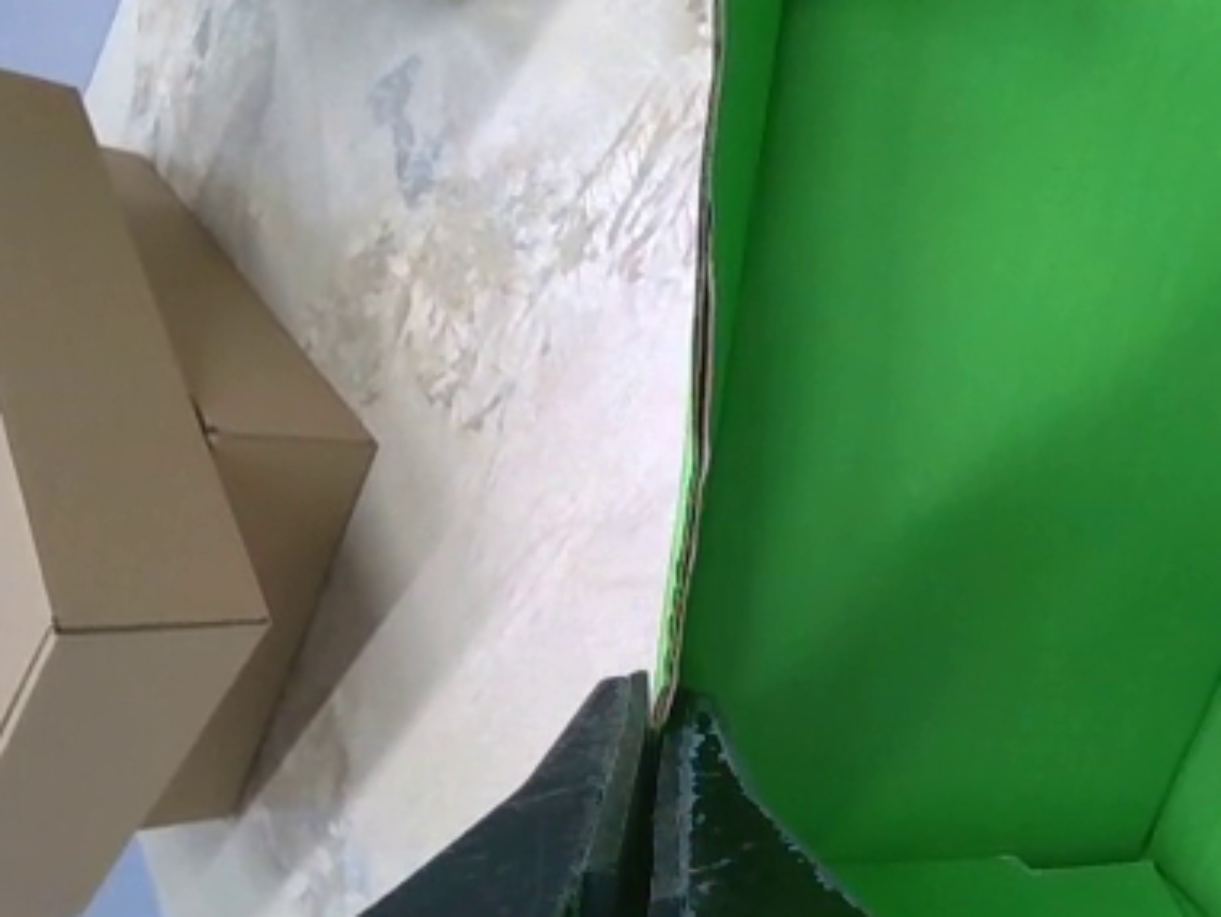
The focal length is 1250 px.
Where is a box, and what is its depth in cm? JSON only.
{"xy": [49, 578], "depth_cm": 32.9}
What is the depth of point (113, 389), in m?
0.389
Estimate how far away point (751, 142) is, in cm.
13.2
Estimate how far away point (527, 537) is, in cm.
38.8
